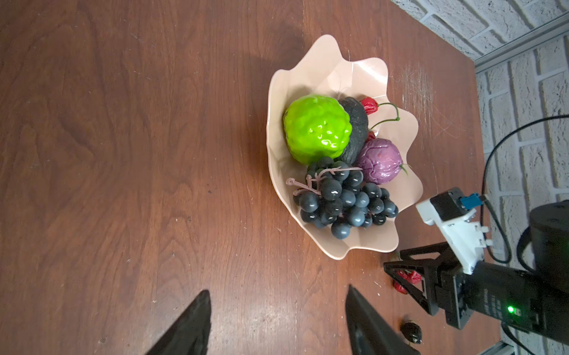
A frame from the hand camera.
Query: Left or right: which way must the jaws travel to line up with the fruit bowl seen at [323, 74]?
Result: right
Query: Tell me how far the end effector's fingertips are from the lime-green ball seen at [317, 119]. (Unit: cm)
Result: 17.4 cm
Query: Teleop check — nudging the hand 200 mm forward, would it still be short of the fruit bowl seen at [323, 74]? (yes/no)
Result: yes
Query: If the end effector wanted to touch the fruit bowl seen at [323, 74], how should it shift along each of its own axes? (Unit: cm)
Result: 6.4 cm right, 9.0 cm up, 25.2 cm forward
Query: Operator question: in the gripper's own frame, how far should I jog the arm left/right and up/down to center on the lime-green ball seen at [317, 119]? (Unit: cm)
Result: 4.3 cm right, 4.9 cm up
